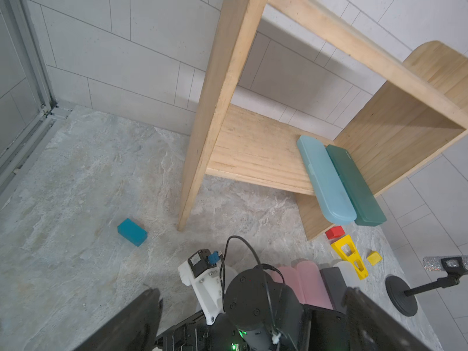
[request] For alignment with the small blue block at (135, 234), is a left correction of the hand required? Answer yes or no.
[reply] yes
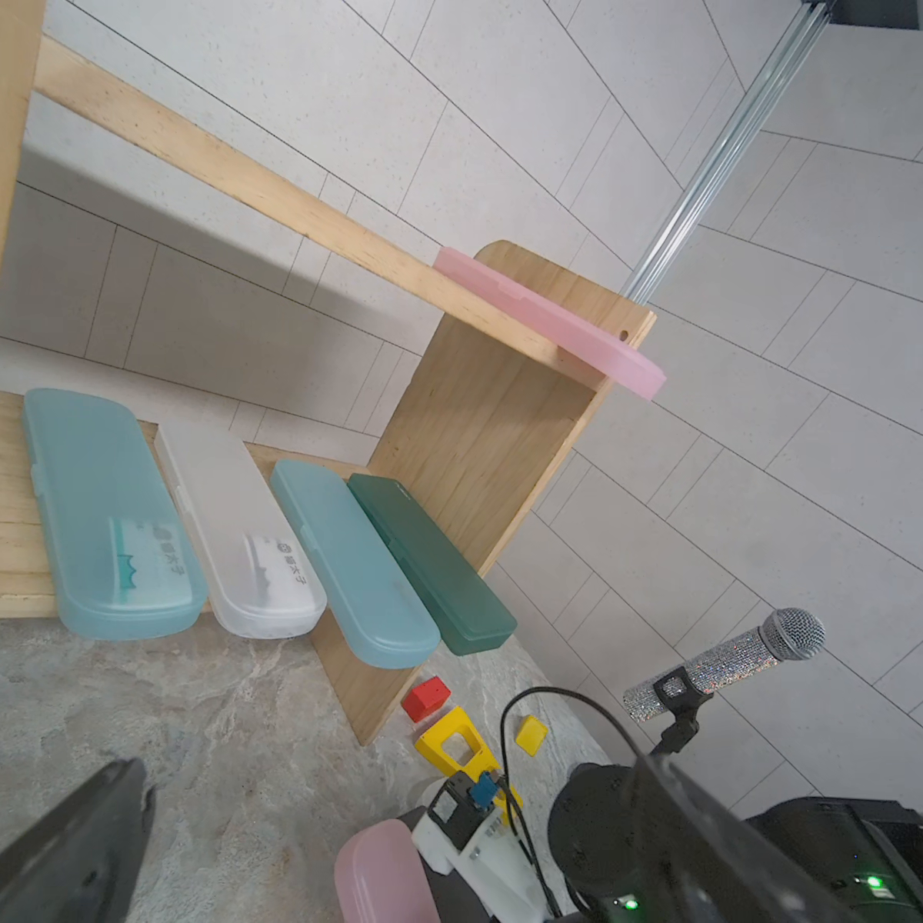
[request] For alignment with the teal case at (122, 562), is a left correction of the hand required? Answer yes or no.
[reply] yes
